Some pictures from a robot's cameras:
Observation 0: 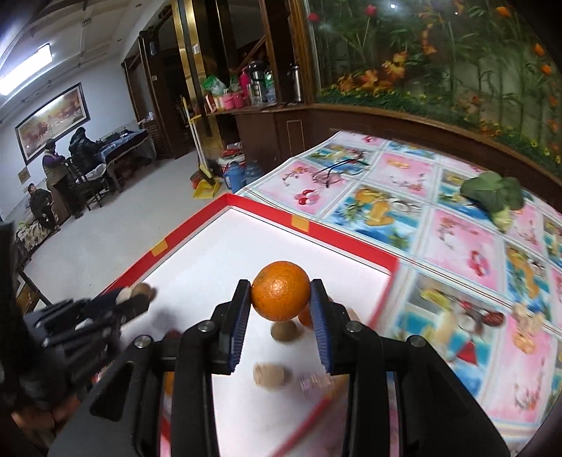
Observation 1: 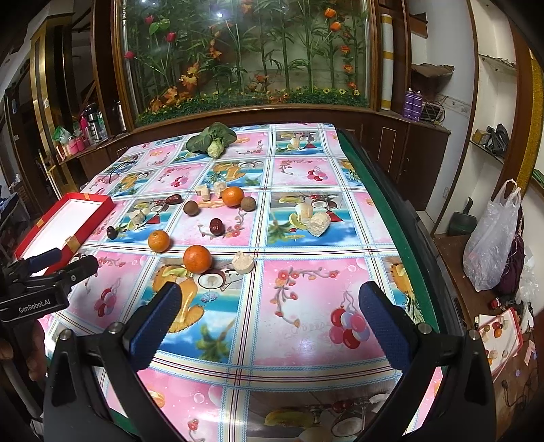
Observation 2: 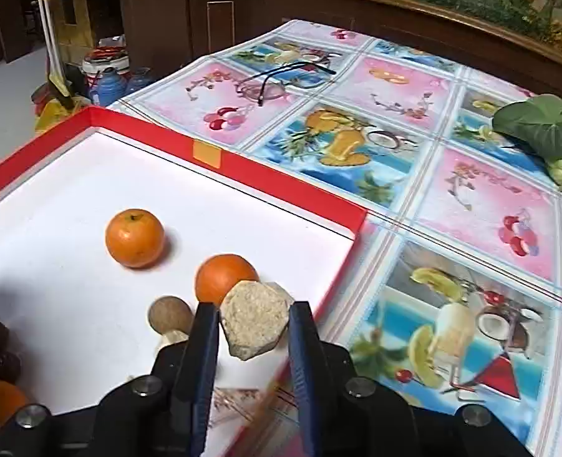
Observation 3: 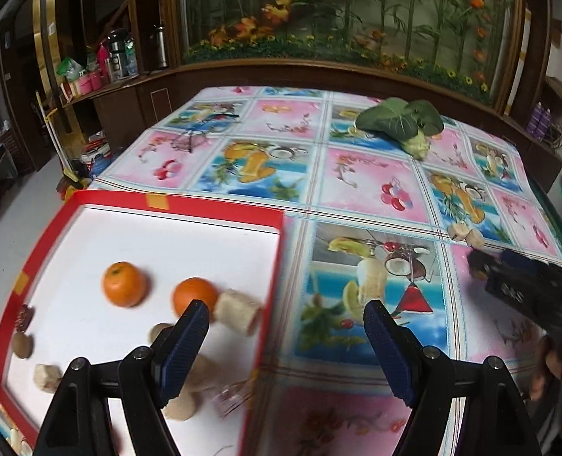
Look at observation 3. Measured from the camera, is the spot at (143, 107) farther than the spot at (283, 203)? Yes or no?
Yes
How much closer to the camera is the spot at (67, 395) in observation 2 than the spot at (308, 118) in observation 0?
1139 millimeters
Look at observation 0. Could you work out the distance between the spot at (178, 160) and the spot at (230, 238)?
3544 millimeters
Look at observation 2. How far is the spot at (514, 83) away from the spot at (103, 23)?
1953 millimeters
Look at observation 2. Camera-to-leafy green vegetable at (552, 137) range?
316 millimeters
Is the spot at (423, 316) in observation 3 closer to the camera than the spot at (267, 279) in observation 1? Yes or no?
Yes
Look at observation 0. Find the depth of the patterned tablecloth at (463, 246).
219 millimeters
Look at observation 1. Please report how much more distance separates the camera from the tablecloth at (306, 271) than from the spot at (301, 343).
66 millimeters
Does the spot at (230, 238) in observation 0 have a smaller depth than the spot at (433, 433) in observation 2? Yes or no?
No
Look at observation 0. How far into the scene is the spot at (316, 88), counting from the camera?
1187 millimeters
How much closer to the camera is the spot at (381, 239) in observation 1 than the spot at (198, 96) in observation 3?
224 millimeters
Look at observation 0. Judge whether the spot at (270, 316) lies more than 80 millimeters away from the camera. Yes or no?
Yes
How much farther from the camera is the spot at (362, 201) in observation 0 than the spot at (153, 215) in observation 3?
101 millimeters
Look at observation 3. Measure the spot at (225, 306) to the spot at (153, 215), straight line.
138 millimeters
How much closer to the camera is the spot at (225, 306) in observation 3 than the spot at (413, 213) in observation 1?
141 millimeters
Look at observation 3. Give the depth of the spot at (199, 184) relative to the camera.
274 millimeters
